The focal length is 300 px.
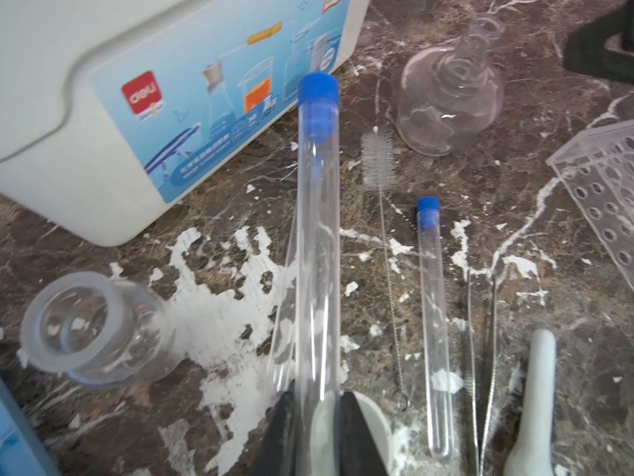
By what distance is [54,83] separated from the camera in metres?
0.10

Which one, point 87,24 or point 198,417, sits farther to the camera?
point 198,417

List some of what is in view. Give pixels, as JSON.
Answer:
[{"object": "clear blue-capped test tube", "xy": [318, 229]}, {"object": "wire tube brush", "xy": [378, 156]}]

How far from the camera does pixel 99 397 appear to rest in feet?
0.56

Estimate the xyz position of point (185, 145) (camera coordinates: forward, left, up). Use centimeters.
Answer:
(17.6, 7.8, 5.1)

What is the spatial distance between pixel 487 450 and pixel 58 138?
0.27 m

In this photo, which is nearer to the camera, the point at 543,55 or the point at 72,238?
the point at 72,238

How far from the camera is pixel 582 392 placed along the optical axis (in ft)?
0.66

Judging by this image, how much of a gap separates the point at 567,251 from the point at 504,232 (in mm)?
53

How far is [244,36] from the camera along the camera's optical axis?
157 millimetres

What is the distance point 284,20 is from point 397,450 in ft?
0.80

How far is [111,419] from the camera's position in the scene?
167 mm

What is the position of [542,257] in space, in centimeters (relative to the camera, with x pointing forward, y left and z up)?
(23.6, -17.8, -1.5)

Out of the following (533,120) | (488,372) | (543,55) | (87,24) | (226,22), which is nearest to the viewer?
(87,24)

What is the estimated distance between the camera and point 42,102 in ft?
0.34

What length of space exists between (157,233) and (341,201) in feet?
0.45

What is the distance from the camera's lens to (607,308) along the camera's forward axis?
0.739ft

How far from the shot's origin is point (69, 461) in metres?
0.16
